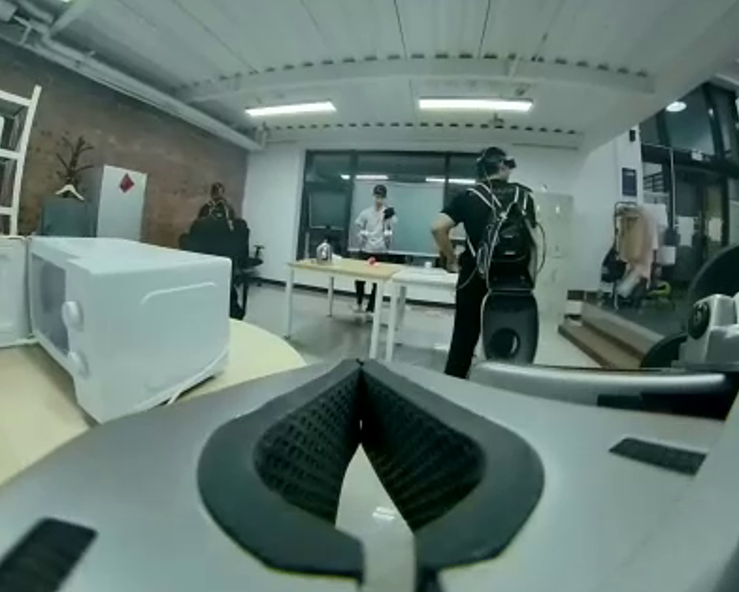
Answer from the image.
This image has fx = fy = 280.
(1) Can you tell me whether pixel 240,12 or pixel 570,361 is closer to the camera?
Solution: pixel 240,12
(2) Can you tell me whether pixel 472,82 or pixel 270,283 is closer to the camera?
Solution: pixel 472,82
(3) Can you tell me whether pixel 234,198 or pixel 368,31 is closer to the camera?
Solution: pixel 368,31
(4) depth from camera for pixel 553,197
Use m.
Solution: 3.44 m
